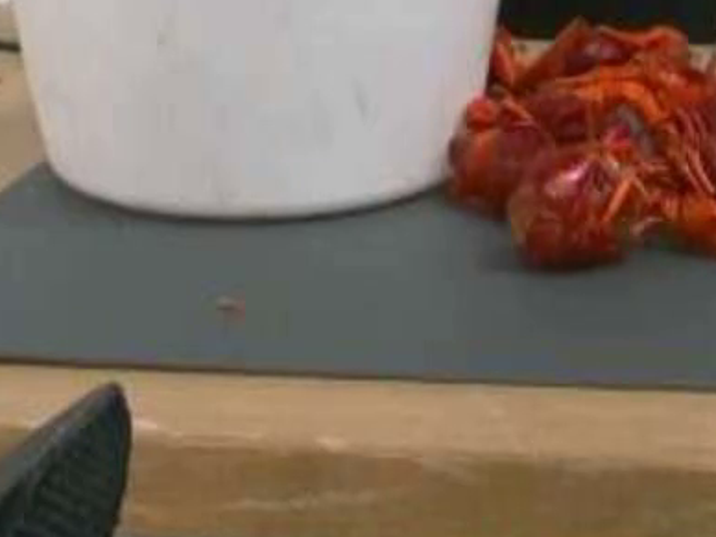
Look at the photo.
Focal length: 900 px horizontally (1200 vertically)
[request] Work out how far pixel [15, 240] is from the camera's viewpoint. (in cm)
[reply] 33.1 centimeters
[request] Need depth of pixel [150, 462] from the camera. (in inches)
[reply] 8.7 inches
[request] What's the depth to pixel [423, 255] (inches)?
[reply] 12.1 inches
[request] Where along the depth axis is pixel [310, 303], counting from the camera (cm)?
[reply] 27.8 centimeters
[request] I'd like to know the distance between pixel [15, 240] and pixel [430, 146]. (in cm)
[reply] 15.6 centimeters
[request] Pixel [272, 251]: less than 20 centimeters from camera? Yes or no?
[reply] no
